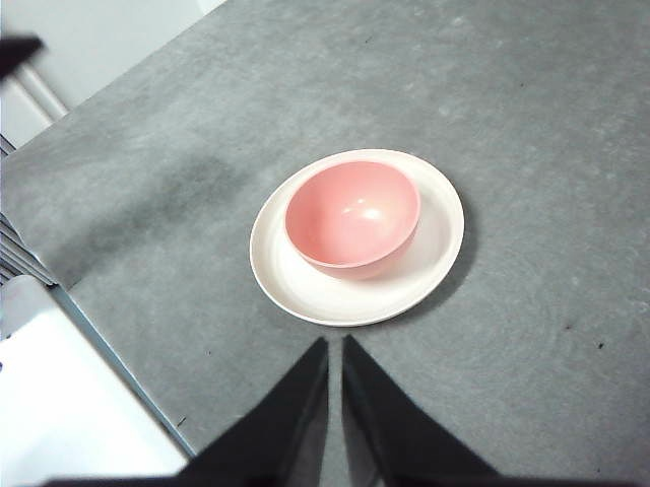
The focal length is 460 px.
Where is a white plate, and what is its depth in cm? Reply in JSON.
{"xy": [319, 298], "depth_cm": 40.6}
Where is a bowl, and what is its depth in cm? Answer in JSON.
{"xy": [350, 217], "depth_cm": 43.9}
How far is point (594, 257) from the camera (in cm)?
37.6
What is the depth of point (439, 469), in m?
0.067
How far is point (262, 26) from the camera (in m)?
0.739
